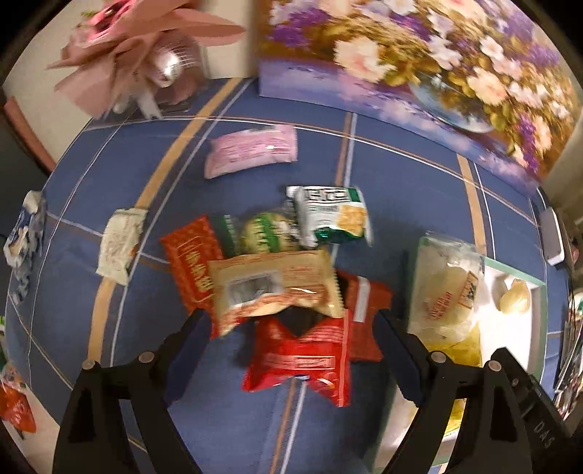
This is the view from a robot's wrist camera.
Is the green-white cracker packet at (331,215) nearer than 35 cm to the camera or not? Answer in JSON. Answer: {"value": true}
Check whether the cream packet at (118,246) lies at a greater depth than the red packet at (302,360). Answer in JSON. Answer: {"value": true}
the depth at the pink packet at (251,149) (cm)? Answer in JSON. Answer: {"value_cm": 22.0}
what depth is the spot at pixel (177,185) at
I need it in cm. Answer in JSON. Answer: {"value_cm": 23.8}
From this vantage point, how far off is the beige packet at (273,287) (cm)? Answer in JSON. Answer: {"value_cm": 14.8}
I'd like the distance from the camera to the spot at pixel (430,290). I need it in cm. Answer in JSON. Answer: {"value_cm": 16.3}
